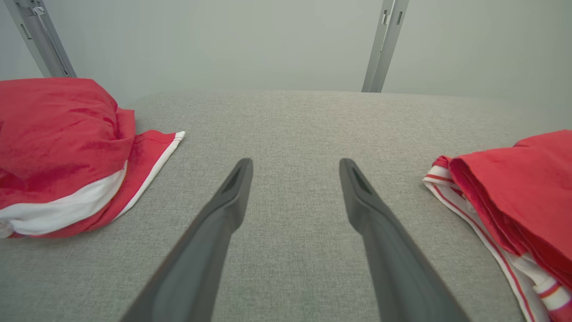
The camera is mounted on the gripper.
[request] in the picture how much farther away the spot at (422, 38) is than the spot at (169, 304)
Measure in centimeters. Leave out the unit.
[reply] 62.6
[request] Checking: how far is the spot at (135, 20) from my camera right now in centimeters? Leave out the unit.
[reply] 60.8
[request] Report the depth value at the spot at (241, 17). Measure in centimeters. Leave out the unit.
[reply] 62.1
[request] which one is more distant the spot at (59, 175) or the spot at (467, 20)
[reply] spot at (467, 20)
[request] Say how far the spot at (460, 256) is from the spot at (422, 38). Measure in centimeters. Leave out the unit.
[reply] 73.1
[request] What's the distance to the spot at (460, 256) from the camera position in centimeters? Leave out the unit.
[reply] 18.2
